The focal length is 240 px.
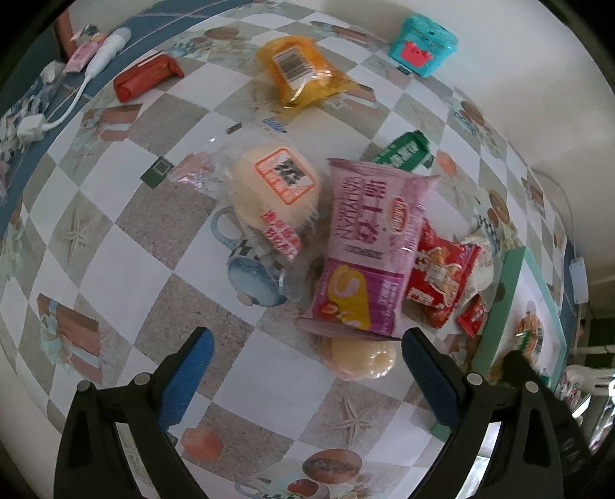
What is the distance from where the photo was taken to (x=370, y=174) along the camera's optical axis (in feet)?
0.38

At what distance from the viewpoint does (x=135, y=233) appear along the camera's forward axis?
135mm

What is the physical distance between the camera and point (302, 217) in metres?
0.12

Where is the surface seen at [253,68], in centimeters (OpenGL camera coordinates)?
(-5.4, 20.2, -17.7)

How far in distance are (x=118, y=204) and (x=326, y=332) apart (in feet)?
0.58

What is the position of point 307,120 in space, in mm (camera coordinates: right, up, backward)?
(1, 124, -177)

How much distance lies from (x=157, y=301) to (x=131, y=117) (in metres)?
0.18

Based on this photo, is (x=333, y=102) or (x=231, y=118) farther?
(x=333, y=102)

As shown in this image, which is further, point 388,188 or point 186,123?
point 186,123

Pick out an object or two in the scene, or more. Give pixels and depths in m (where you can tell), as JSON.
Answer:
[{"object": "orange pack", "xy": [299, 71], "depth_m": 0.138}, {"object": "pink roll pack", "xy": [368, 250], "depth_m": 0.110}, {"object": "round yellow cake", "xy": [363, 358], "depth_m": 0.123}, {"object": "white cable", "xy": [68, 113]}, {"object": "red case", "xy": [148, 76]}, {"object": "green packet", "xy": [404, 151], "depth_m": 0.141}]

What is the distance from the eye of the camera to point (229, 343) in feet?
0.46

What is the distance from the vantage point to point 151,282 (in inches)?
5.24

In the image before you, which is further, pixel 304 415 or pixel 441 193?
pixel 441 193

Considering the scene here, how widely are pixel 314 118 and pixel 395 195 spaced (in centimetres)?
12.4

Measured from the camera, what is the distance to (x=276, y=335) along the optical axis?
0.481 feet

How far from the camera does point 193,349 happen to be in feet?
0.28

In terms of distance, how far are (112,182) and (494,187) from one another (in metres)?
0.41

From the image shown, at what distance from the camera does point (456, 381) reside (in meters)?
0.06
